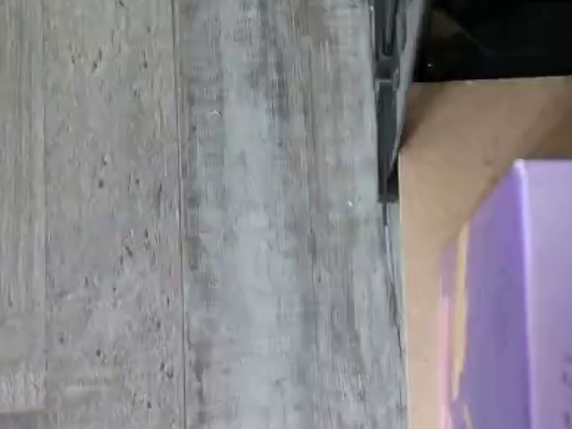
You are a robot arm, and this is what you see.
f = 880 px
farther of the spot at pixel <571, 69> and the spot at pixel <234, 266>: The spot at pixel <234, 266>.
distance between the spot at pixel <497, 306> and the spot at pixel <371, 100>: 270 millimetres.
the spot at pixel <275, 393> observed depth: 372 millimetres.
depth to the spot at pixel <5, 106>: 396 millimetres.
